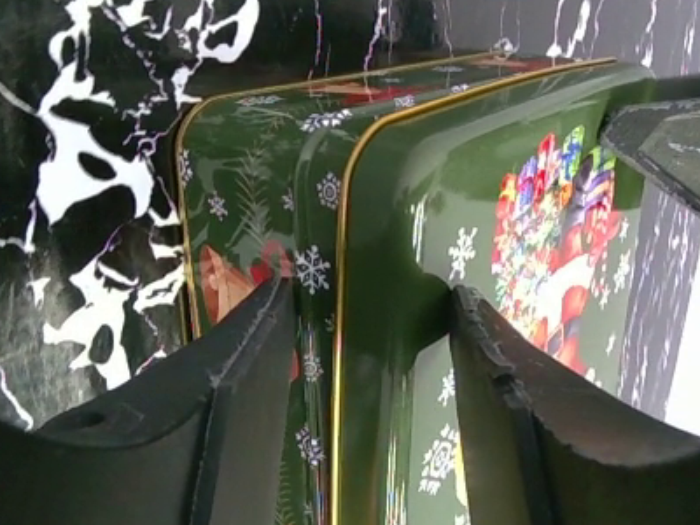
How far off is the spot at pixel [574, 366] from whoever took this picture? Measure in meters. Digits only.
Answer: 0.229
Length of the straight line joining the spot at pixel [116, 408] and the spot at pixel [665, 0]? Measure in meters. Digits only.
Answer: 0.430
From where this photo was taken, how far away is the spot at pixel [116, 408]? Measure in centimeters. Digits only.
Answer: 7.9
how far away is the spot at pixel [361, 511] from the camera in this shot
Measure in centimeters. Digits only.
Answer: 14.5
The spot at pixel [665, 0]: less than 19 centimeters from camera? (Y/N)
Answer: N.
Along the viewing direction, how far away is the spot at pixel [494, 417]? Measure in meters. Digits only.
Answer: 0.081
